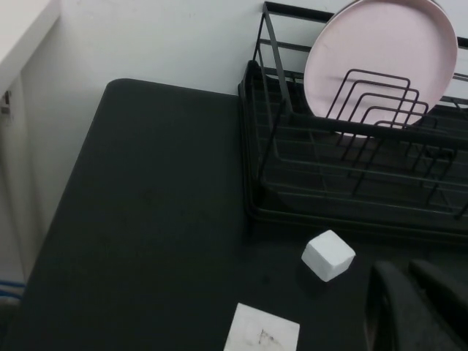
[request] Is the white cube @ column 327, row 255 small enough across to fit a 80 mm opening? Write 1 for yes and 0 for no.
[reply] 1
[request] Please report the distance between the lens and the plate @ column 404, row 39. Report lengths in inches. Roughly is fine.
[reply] approx. 24 in
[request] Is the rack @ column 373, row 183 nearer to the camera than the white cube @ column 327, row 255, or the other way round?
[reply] the white cube
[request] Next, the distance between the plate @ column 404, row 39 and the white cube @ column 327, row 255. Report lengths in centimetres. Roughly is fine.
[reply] approx. 35 cm
